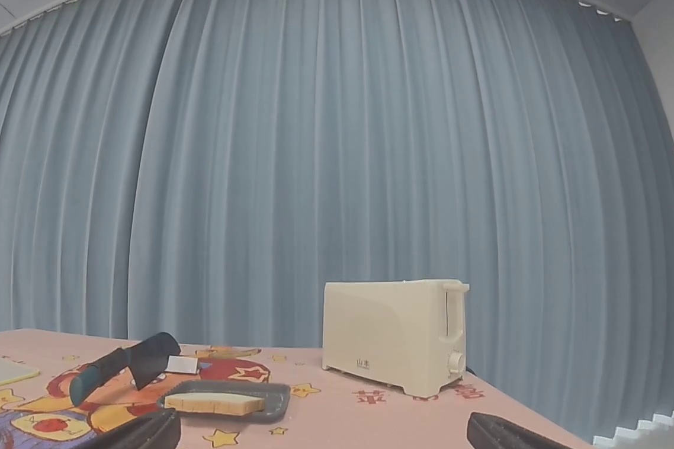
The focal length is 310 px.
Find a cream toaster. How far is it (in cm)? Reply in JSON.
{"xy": [391, 332], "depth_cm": 42.7}
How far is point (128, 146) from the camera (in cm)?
123.0
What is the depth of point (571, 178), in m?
1.228
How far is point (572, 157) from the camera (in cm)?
123.1
